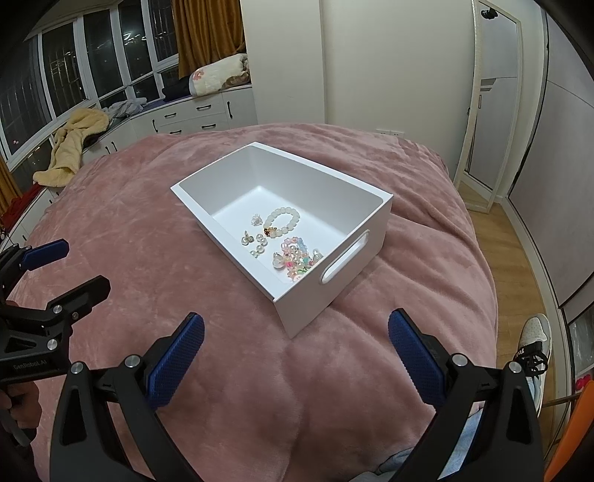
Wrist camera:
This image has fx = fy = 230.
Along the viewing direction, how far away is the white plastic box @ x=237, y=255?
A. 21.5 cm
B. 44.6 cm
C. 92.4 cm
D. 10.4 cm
A

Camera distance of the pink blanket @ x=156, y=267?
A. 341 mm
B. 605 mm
A

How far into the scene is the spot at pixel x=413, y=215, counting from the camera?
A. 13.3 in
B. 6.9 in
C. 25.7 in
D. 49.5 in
A

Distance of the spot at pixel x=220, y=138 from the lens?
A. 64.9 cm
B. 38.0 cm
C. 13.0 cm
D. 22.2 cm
A

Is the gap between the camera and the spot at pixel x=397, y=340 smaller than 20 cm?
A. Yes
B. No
A

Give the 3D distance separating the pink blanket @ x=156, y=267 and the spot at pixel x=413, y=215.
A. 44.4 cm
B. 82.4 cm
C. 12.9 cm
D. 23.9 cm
A

